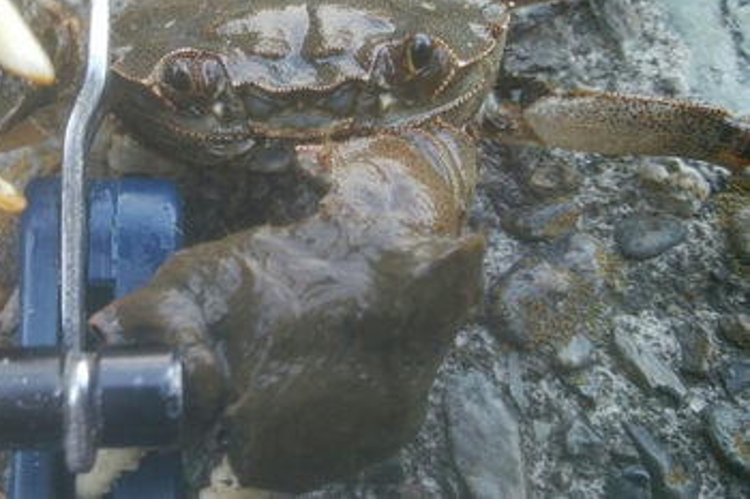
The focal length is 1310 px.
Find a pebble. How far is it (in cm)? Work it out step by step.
Pixel: (547, 292)
Edge pixels: (498, 335), (601, 247)
Apparent size = sqrt((601 - 498)^2 + (335 - 247)^2) = 135 px
Physical size: about 2.1 cm
Distance from the camera = focal length * physical size / apparent size = 1310 * 2.1 / 135 = 20.4 cm
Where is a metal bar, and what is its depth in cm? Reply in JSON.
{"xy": [80, 219], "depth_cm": 16.8}
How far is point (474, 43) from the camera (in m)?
0.192
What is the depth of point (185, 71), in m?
0.188
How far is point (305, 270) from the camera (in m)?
0.151
